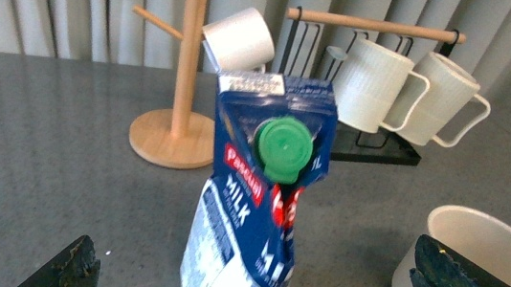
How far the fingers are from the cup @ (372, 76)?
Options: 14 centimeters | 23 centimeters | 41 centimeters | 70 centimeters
41 centimeters
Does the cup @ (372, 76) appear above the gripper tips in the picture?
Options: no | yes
yes
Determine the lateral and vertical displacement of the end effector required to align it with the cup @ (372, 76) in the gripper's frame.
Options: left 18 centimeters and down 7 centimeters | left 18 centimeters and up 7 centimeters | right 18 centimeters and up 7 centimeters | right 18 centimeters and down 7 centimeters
right 18 centimeters and down 7 centimeters
